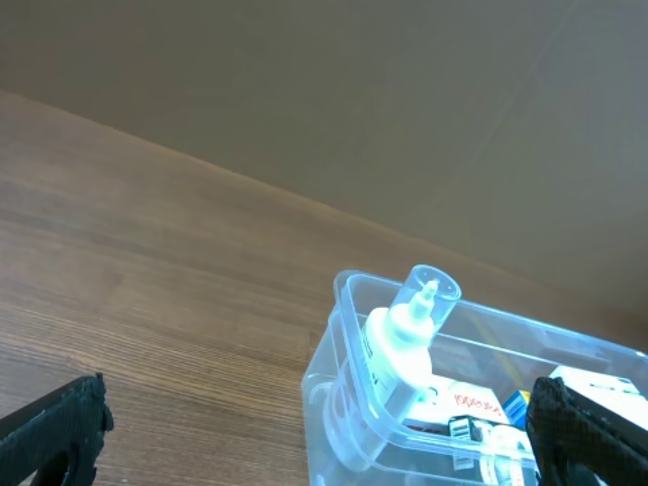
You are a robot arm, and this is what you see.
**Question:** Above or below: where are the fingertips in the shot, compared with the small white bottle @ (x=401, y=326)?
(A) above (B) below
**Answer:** (B)

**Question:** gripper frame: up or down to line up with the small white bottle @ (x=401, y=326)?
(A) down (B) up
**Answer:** (A)

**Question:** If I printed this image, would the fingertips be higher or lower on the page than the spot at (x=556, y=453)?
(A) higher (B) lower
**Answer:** (A)

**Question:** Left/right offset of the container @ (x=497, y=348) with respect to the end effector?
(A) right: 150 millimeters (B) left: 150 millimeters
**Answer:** (A)

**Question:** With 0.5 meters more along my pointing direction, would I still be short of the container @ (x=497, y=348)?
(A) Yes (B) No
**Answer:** (B)

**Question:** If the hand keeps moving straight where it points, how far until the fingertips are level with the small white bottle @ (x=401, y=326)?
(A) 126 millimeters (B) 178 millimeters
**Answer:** (A)

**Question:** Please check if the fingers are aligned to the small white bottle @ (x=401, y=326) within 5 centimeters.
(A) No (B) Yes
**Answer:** (A)

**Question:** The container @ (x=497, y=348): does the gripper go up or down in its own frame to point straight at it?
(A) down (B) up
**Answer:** (A)

